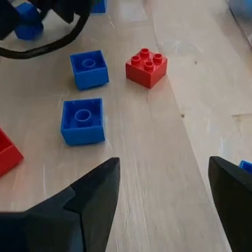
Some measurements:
Your fingertips get to the red four-stud brick seen at (146, 68) if you move the hand 1 centimetre to the left, 3 centimetres up and 13 centimetres forward.
